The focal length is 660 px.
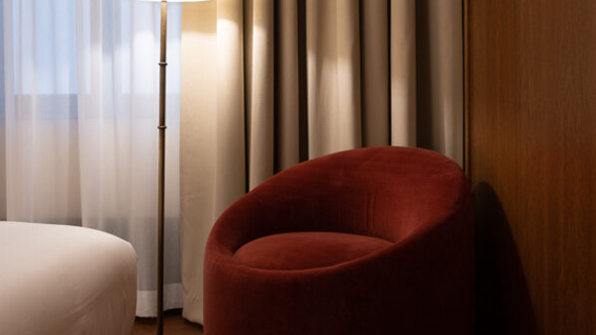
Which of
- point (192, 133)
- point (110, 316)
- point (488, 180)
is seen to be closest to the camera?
point (110, 316)

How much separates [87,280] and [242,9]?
151 cm

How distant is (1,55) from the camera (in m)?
2.63

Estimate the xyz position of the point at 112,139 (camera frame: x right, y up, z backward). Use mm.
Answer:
(-720, 112, -2593)

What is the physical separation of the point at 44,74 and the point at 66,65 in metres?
0.09

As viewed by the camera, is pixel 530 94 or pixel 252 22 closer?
pixel 530 94

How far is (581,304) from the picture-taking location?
1.29m

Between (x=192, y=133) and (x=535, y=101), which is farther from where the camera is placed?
(x=192, y=133)

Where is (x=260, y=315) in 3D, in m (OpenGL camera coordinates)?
(-0.09, -0.36, -1.65)

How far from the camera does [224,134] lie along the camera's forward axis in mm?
2427

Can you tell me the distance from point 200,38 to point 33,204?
93cm

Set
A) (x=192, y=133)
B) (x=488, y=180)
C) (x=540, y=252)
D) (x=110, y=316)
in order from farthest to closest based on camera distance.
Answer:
(x=192, y=133) > (x=488, y=180) > (x=540, y=252) > (x=110, y=316)

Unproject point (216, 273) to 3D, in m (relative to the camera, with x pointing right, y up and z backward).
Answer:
(-0.21, -0.27, -1.75)

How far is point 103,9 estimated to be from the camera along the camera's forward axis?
2.56 m

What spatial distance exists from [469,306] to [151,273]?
4.31ft

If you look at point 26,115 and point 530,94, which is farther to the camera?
point 26,115

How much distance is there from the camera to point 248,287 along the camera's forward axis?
166 centimetres

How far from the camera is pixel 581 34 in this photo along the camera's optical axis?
1.27m

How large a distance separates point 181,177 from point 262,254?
82 cm

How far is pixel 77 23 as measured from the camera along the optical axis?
8.35ft

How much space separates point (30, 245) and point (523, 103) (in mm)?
1177

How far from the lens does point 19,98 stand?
2.60 meters

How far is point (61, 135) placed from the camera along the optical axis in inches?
103
